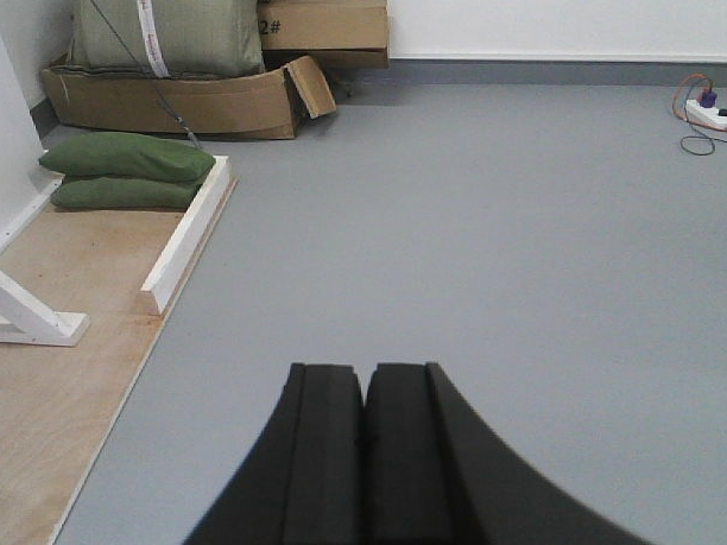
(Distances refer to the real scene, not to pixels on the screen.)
From pixel (570,285) to pixel (432,352) it is 0.44 m.
By my estimate, pixel (480,8) is 2.35 m from the camera.
Along the camera's viewing axis, pixel (141,374) is 1.30 m out.
The camera is separated from pixel (346,118) by 2.30 m.
